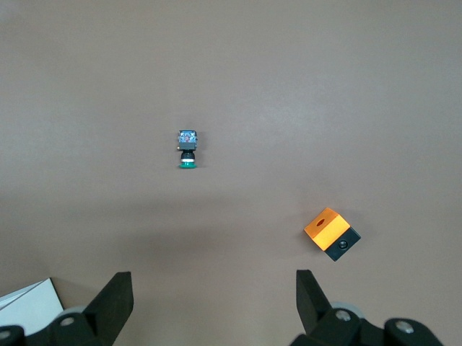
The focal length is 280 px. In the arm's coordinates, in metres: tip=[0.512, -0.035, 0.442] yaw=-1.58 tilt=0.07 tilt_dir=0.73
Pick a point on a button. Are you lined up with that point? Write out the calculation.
Button: pixel (188, 148)
Where the gripper would land: (235, 187)
Gap right in the image: about -0.095 m
Gap up in the image: about 0.085 m
Image right, in the arm's axes = (cos(yaw), sin(yaw)) = (cos(-1.58), sin(-1.58)) = (-0.009, -1.000)
Image up, in the arm's axes = (-sin(yaw), cos(yaw)) = (1.000, -0.009)
Move = gap right * image right + gap up * image up = -0.095 * (-0.009, -1.000) + 0.085 * (1.000, -0.009) = (0.086, 0.094) m
New position = tip + move = (0.512, -0.035) + (0.086, 0.094) = (0.598, 0.059) m
Distance to move = sqrt(0.086^2 + 0.094^2) = 0.127 m
Lined up (within 0.02 m)? 0.127 >= 0.02, so no
